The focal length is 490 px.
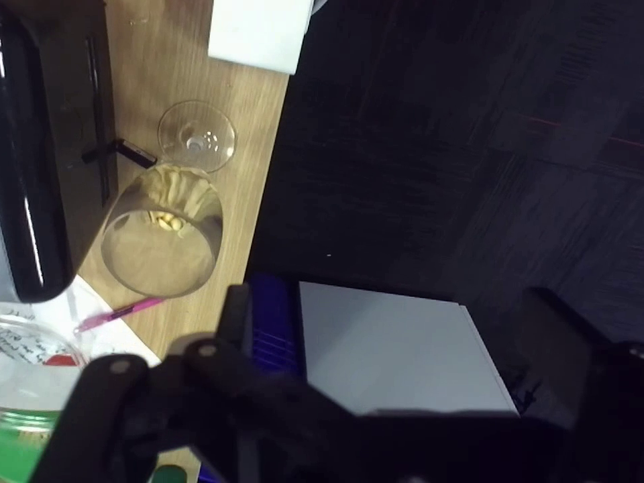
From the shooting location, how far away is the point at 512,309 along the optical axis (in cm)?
188.3

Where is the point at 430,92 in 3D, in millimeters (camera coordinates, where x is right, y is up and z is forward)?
(292, 402, 1351)

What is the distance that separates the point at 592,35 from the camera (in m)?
1.312

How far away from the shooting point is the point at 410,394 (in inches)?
51.79

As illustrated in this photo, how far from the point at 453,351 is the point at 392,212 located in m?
0.467

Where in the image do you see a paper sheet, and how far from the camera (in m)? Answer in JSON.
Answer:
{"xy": [102, 339], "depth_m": 0.657}

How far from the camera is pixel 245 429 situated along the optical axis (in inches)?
3.69

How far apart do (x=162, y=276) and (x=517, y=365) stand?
2008 millimetres

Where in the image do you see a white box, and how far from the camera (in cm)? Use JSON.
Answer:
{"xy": [263, 33], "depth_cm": 40.6}

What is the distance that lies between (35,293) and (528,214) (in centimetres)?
154.2

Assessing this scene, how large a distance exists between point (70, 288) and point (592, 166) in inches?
59.26

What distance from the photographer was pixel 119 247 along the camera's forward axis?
0.332 metres

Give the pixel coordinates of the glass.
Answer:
(159, 251)

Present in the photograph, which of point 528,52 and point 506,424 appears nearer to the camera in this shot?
point 506,424

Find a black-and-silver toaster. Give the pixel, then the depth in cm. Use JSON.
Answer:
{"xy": [18, 154], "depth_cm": 31.9}

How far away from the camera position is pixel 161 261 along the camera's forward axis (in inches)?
13.43

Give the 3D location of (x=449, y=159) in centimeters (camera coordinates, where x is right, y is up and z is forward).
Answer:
(37.6, 24.4, 148.2)

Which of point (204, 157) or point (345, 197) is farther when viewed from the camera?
point (345, 197)

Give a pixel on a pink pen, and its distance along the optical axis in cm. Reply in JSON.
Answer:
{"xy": [119, 313], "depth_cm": 63.8}

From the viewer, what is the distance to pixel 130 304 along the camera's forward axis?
25.07 inches

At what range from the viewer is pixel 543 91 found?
1.390 meters

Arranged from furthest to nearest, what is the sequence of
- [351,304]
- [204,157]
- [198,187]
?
1. [351,304]
2. [204,157]
3. [198,187]

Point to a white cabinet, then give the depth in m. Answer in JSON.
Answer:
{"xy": [397, 363], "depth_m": 1.419}
